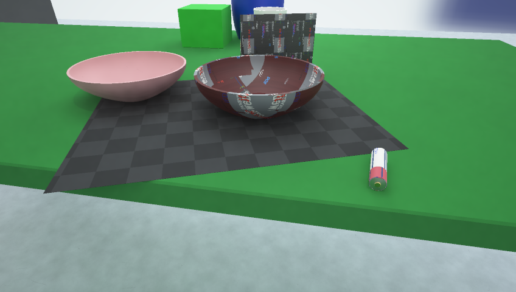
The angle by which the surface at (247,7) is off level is 88°.
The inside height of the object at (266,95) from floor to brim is 45 mm.
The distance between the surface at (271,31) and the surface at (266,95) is 220 mm.
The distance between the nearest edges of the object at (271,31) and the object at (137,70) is 97 mm.
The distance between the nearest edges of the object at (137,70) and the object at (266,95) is 27 mm.
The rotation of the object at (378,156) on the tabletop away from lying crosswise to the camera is 70°.
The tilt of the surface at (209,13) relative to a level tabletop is 90°.
